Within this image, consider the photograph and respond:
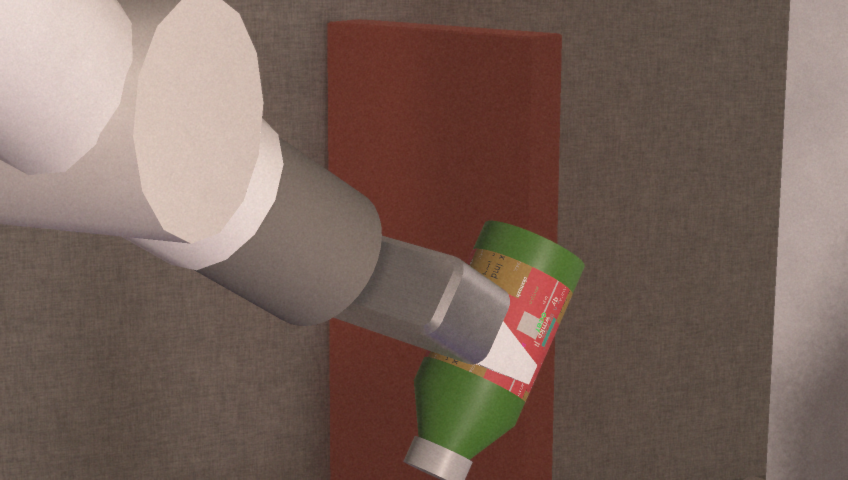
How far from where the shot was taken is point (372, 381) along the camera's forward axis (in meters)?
3.45

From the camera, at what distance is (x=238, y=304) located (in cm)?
349.3

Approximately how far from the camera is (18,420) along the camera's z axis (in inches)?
132.38

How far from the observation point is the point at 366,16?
3477mm

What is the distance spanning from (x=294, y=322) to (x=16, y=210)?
0.14 meters

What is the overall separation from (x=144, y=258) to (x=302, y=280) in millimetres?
2780

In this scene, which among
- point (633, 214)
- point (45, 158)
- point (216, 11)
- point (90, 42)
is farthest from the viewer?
point (633, 214)

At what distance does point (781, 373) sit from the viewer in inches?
46.16

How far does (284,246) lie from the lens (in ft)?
2.13

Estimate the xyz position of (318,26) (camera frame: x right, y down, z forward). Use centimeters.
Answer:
(-21.7, -44.0, 344.1)

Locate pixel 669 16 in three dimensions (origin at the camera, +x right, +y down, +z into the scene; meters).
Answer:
(0.551, -0.502, 3.751)

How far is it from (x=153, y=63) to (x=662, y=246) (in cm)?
336.7

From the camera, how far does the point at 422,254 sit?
26.70 inches

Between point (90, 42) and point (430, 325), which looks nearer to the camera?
point (90, 42)

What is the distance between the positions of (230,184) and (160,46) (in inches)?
2.77

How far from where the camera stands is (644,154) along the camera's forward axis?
3796mm

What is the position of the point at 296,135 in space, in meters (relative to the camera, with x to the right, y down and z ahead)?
(-0.265, -0.217, 3.469)

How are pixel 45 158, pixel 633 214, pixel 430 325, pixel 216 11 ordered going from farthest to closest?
pixel 633 214 > pixel 430 325 > pixel 216 11 > pixel 45 158

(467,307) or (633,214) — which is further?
(633,214)

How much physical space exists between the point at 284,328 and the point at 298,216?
291.0 centimetres

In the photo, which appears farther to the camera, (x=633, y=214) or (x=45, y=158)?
(x=633, y=214)

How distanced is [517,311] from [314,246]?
14.8cm

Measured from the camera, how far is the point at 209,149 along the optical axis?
597 millimetres
